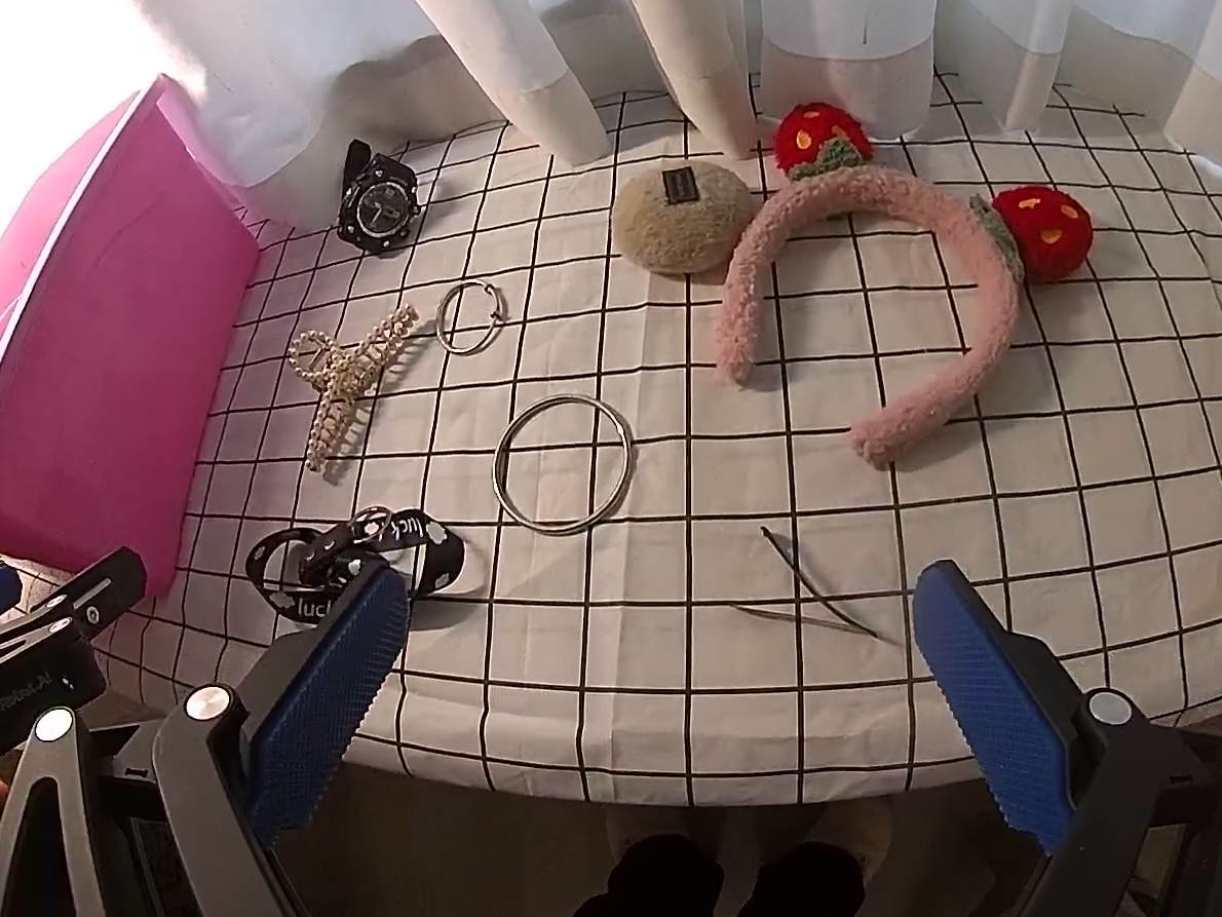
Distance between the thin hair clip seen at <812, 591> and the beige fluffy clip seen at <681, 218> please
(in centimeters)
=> 19.1 cm
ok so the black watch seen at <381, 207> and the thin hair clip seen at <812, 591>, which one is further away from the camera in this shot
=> The black watch
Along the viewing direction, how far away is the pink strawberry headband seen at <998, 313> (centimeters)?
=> 26.6 cm
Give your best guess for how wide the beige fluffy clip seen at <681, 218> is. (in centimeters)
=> 7.3 cm
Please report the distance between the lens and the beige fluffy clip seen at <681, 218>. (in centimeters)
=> 31.3 cm
